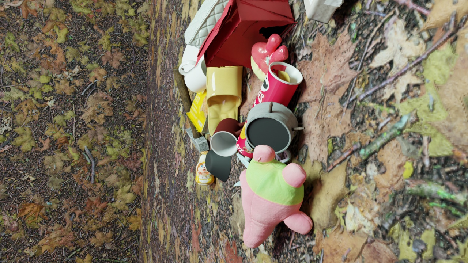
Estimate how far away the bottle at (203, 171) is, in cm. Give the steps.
Edges: (201, 151), (209, 184)
Physical size across the view ≈ 11.2 cm
Size in the image = sqrt((209 - 201)^2 + (184 - 151)^2) = 34 px
Focal length ≈ 340 px
Depth = focal length * physical size / size in the image = 340 * 11.2 / 34 = 112.0 cm
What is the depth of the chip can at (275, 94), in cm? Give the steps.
Edges: (291, 64), (239, 151)
Physical size across the view ≈ 21.7 cm
Size in the image = sqrt((291 - 239)^2 + (151 - 64)^2) = 101 px
Depth = focal length * physical size / size in the image = 340 * 21.7 / 101 = 73.0 cm
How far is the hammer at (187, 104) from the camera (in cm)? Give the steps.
Edges: (173, 68), (205, 151)
Physical size across the view ≈ 31.6 cm
Size in the image = sqrt((205 - 173)^2 + (151 - 68)^2) = 89 px
Depth = focal length * physical size / size in the image = 340 * 31.6 / 89 = 120.7 cm
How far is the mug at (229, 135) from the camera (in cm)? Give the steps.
Edges: (230, 118), (220, 156)
Physical size across the view ≈ 10.1 cm
Size in the image = sqrt((230 - 220)^2 + (156 - 118)^2) = 39 px
Depth = focal length * physical size / size in the image = 340 * 10.1 / 39 = 88.1 cm
